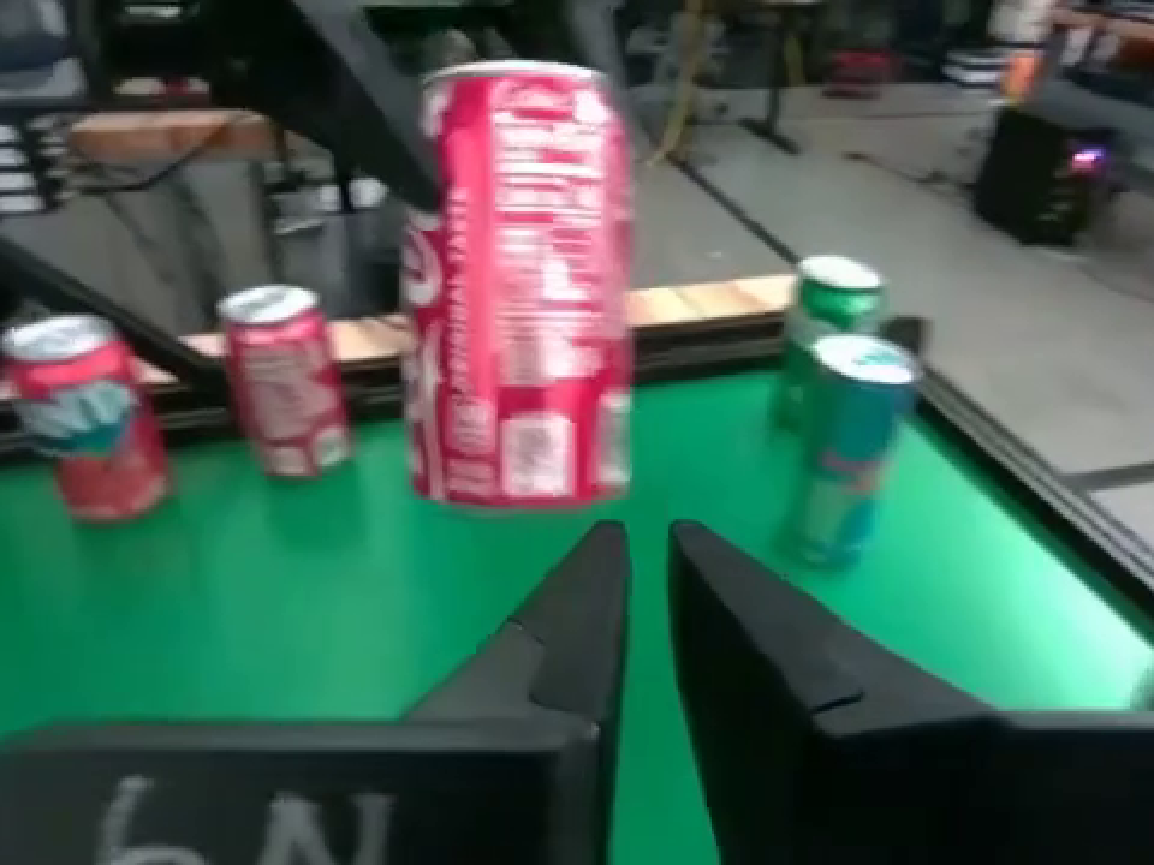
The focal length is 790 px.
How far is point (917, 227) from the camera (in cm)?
331.6
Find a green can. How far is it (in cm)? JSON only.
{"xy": [840, 287], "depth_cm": 53.6}
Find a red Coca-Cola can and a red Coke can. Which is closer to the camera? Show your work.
Red Coca-Cola can: pixel (513, 277), depth ≈ 20.3 cm
Red Coke can: pixel (284, 373), depth ≈ 48.8 cm
Depths: 20.3 < 48.8
Closer to the camera: red Coca-Cola can
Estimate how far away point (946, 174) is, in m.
3.82
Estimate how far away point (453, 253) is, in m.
0.20
